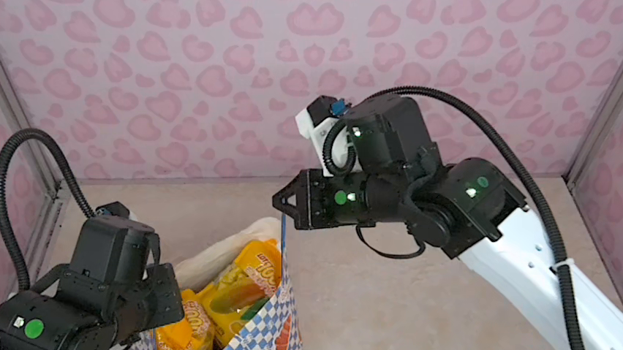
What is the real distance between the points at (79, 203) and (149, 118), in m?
0.593
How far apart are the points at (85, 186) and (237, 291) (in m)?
0.601
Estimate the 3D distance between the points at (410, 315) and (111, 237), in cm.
67.4
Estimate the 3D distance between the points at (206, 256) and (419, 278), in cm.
47.1
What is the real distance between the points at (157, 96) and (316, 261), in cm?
45.9
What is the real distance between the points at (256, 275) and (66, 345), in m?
0.396
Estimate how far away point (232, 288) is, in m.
0.809
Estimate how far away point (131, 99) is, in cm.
109.3
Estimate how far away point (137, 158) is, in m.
1.213
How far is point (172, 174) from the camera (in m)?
1.247
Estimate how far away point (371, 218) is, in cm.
56.5
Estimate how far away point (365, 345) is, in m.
0.973
